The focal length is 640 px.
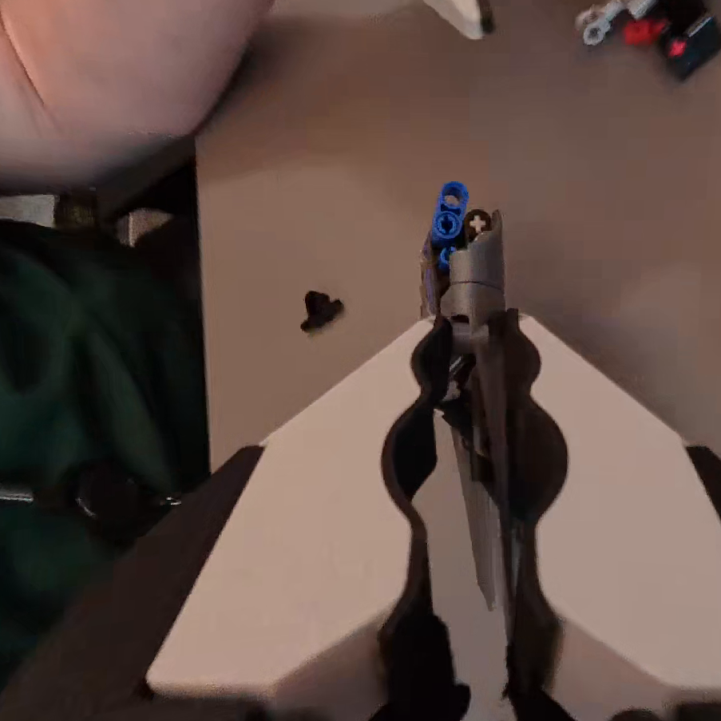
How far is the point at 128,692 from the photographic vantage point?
6.6cm

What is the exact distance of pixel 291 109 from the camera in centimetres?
33.9

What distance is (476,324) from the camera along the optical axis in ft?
0.449

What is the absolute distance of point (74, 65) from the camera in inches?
14.05

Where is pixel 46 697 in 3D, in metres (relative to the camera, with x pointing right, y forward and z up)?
(-0.029, 0.067, -0.033)

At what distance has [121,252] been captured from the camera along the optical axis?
0.463 m

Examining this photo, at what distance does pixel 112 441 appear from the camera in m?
0.345

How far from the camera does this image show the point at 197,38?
328 millimetres

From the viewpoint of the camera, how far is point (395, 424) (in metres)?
0.098

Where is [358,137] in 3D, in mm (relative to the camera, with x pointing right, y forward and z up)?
(3, 297, 99)

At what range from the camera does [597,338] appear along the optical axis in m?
0.193
